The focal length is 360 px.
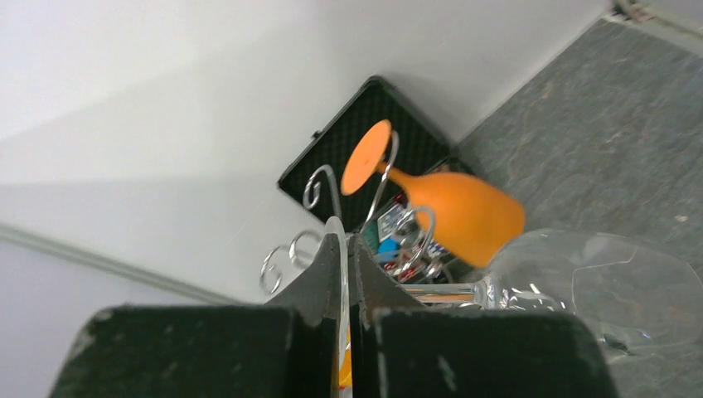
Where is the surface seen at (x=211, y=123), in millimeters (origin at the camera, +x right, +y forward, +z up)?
(-282, 730, 156)

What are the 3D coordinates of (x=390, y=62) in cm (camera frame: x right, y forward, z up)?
(7.7, 66.8, 25.7)

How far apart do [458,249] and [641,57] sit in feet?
1.465

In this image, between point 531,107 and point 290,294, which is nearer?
point 290,294

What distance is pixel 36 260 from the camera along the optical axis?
85.7cm

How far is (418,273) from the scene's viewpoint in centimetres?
62.0

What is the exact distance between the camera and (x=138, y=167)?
0.787 meters

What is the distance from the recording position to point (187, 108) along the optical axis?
2.312 ft

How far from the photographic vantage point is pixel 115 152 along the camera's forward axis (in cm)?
75.8

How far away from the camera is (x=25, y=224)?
2.839ft

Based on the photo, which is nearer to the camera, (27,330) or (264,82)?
(264,82)

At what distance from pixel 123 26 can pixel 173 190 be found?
361mm

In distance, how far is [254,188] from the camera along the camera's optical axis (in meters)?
0.848

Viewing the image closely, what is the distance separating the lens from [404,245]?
0.673 meters

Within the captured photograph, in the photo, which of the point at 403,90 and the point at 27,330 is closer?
the point at 403,90

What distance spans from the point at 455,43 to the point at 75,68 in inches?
27.09

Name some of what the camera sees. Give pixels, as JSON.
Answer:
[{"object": "bowl", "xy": [597, 290]}]

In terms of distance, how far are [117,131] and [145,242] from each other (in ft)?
1.104
